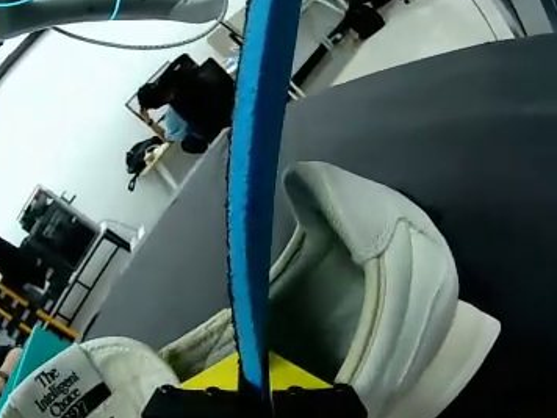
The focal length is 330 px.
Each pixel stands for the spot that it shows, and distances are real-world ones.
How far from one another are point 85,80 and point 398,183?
3.158m

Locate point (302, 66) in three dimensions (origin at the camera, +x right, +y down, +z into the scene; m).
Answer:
(0.305, -1.692, 3.671)

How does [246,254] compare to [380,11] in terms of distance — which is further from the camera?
[380,11]

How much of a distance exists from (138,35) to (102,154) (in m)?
1.244

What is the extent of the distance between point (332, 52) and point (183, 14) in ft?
11.922

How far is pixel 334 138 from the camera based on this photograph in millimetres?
405

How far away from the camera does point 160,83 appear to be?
192.1cm

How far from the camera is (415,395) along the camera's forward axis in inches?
4.43

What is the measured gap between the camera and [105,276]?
279.7cm

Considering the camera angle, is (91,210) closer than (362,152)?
No

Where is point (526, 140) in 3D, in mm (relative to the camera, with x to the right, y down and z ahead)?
(180, -52, 187)

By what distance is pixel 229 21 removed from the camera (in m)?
3.096

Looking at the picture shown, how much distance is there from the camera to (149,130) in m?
2.842

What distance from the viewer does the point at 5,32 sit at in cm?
34.6

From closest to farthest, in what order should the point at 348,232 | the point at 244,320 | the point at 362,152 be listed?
the point at 244,320, the point at 348,232, the point at 362,152

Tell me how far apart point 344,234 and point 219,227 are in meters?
0.387

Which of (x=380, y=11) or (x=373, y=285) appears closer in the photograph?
(x=373, y=285)

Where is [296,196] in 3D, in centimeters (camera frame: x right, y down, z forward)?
(0.7, -0.5, 13.7)

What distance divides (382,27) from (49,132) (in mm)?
3481

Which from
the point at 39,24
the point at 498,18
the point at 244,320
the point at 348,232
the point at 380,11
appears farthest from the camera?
the point at 380,11

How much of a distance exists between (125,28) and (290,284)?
11.245ft

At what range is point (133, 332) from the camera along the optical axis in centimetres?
46.8

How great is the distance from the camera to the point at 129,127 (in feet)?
9.047
